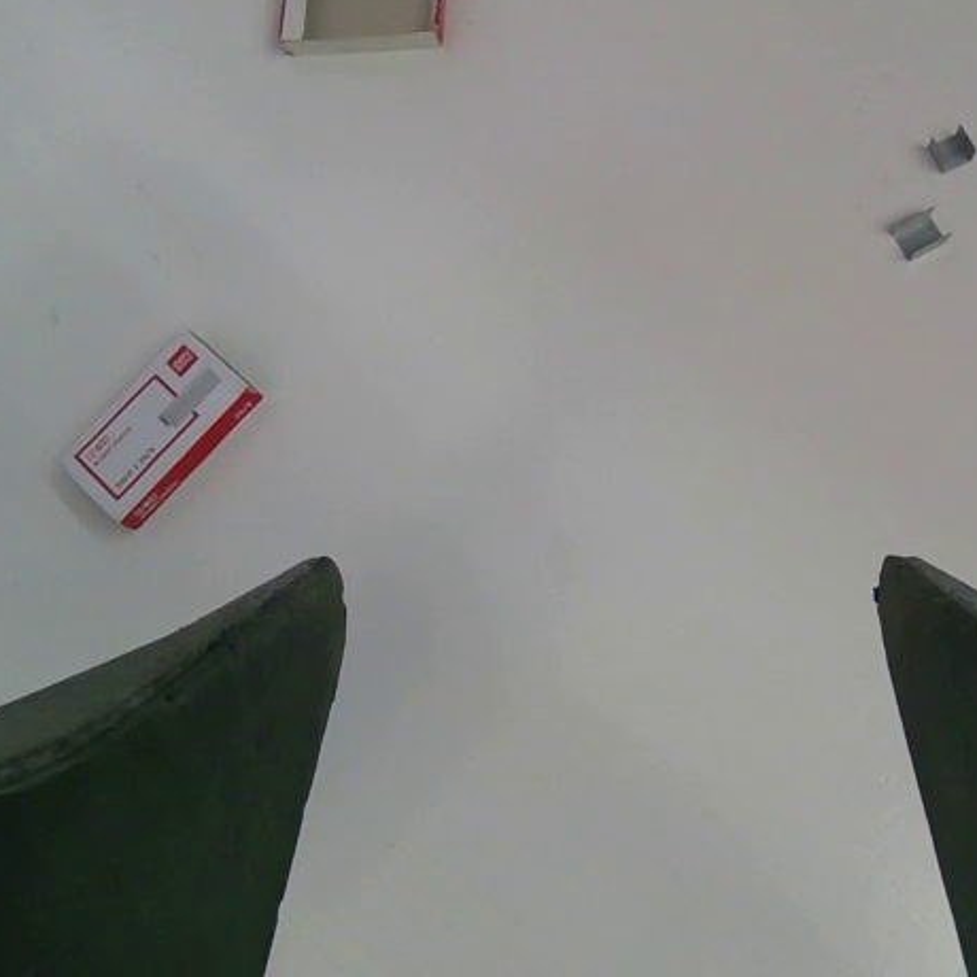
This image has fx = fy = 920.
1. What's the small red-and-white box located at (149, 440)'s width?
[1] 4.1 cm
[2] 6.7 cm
1
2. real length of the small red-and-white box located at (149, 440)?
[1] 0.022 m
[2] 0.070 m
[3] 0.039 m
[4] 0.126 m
2
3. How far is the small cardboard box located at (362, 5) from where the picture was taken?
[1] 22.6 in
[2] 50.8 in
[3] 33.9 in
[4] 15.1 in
4
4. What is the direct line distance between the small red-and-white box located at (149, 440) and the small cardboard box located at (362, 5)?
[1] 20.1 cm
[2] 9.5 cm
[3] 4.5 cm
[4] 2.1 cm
1
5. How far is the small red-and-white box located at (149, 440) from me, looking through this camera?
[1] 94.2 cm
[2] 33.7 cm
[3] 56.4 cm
2
